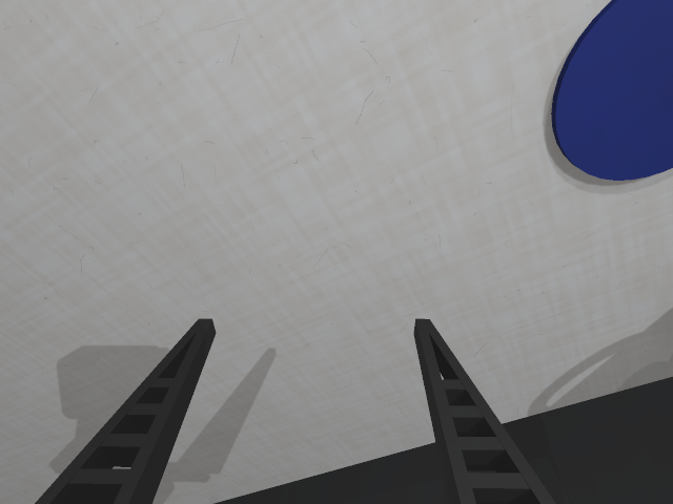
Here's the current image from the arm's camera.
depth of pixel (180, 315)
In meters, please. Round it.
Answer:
~0.24 m
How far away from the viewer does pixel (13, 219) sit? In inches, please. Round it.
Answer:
~8 in
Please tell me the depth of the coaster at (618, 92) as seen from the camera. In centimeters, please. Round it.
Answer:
~16 cm
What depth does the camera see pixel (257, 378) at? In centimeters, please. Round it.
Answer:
~28 cm
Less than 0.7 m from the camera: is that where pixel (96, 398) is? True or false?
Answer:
true
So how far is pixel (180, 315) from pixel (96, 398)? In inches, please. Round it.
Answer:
~5 in
